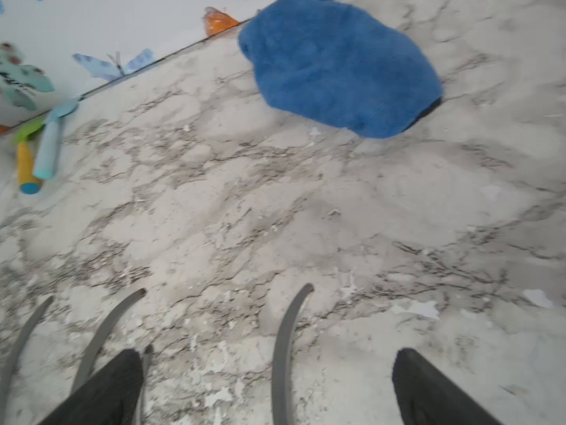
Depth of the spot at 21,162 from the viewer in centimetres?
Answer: It's 39.6 cm away.
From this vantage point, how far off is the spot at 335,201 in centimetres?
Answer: The camera is 26.6 cm from the spot at 335,201.
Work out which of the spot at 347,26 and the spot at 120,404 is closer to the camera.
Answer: The spot at 120,404.
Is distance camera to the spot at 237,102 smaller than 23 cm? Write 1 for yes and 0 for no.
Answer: 0
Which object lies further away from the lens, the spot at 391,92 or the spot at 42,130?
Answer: The more distant is the spot at 42,130.
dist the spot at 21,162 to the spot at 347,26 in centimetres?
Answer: Best guess: 51.6 cm.
